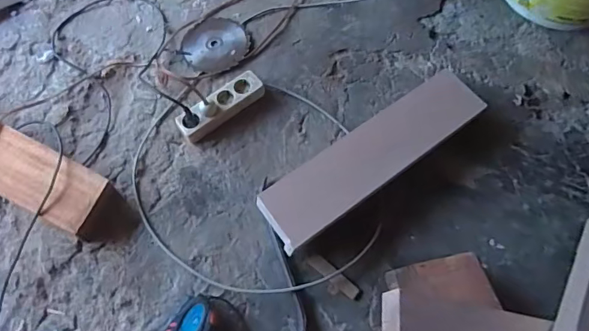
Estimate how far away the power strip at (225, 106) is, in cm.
96.9
